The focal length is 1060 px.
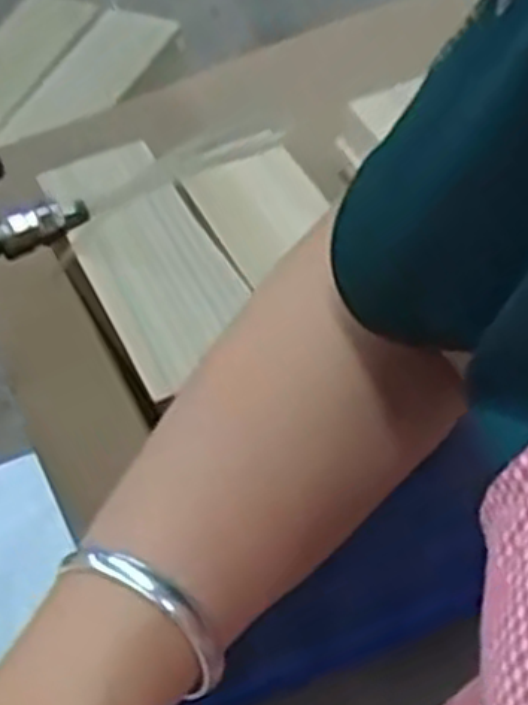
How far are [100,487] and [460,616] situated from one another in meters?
0.462

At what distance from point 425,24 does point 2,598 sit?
91.4cm

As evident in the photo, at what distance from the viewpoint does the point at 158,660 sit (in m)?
0.297

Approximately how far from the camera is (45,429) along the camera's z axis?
784 millimetres

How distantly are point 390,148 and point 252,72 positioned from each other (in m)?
0.777

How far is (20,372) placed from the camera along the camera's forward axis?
2.405 ft

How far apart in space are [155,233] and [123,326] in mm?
79

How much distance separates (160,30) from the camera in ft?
4.370

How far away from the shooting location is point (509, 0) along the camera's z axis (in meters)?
0.276

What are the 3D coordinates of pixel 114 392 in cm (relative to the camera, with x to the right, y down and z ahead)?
(-11.4, 3.0, 79.8)

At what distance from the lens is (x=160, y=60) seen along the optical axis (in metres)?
1.326

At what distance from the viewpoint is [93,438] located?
816mm

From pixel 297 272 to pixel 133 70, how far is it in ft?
3.206

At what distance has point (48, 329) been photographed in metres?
0.720

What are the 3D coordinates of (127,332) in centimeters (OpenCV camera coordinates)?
(-11.2, -1.6, 86.6)

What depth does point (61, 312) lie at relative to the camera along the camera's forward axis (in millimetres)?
717

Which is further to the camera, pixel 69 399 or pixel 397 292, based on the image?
pixel 69 399

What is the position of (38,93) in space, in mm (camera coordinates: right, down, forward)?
(-260, -292, 1240)

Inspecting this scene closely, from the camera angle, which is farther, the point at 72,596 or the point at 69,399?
the point at 69,399

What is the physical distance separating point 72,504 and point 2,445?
0.358 m
